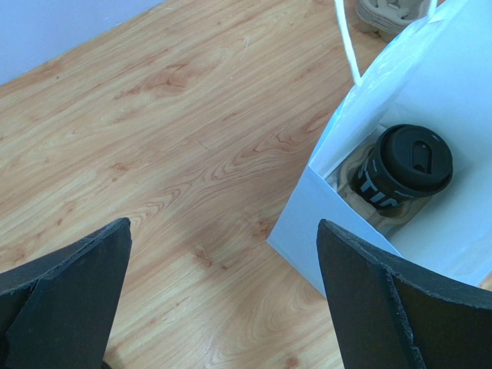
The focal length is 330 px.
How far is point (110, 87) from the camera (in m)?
0.537
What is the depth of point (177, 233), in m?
0.460
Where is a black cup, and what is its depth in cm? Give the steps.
Position in the image: (403, 173)
Edges: (381, 208), (432, 131)
Size in the image = sqrt((432 - 381)^2 + (208 - 131)^2) = 92 px
Physical size ≈ 10.6 cm
Distance = focal length * physical size / size in the image = 330 * 10.6 / 92 = 38.0 cm
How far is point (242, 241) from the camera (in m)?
0.455
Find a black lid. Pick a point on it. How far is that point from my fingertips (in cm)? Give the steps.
Where the fingertips would meet: pixel (223, 230), depth ≈ 14.9 cm
Black lid: pixel (415, 151), depth ≈ 36.6 cm
Ahead = object depth - fingertip depth = 36.6 - 14.9 = 21.7 cm
Right of the fingertips ≈ 21.1 cm
Down from the fingertips ≈ -5.9 cm
Straight-line distance = sqrt(ahead^2 + right^2 + down^2) = sqrt(21.7^2 + 21.1^2 + (-5.9)^2) = 30.8 cm
